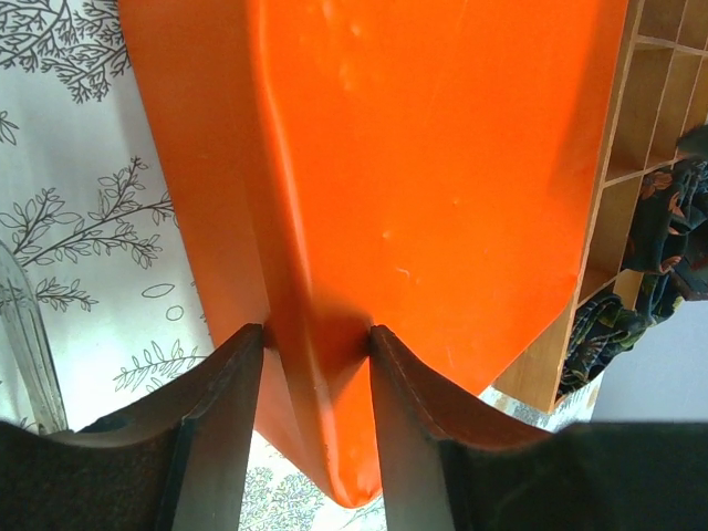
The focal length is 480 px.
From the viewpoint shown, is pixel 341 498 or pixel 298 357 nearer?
pixel 298 357

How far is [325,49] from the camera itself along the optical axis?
107 mm

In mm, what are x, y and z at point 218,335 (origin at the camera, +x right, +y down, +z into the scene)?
(-49, 25, 168)

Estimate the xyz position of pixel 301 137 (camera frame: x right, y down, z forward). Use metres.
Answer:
(-0.012, -0.029, 0.107)

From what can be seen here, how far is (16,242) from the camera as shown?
12.2 cm

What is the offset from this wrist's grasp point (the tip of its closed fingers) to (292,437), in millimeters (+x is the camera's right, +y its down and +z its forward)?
(-8, 35, 3)

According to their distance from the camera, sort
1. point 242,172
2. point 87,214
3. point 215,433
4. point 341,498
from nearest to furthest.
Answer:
point 215,433 → point 242,172 → point 87,214 → point 341,498

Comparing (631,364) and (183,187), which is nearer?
(183,187)

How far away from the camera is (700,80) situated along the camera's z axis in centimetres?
43.9

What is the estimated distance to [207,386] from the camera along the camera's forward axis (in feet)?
0.299

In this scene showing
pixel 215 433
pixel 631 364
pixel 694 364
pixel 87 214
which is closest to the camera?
pixel 215 433

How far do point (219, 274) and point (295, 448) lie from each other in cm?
6.2

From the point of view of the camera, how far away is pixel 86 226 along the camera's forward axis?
13.4cm

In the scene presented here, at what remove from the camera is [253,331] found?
0.433ft

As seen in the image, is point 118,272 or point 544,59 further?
point 544,59

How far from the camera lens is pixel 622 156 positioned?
36.7 centimetres

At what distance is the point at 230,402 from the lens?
97 mm

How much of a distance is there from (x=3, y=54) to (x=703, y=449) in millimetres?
148

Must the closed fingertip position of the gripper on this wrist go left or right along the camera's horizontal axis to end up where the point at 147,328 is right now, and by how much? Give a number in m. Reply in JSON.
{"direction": "left", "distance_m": 0.058}

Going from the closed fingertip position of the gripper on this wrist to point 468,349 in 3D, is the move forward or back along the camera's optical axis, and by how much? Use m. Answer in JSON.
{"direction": "forward", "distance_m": 0.045}

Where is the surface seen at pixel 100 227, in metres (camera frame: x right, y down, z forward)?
(-0.076, -0.011, 0.137)

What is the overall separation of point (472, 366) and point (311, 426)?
0.282 feet

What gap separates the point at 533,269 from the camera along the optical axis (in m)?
0.215

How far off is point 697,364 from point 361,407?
702 millimetres

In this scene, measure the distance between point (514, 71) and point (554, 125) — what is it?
39 mm

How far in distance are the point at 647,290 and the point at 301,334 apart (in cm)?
44.1

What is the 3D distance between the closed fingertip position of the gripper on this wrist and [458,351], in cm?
6.7
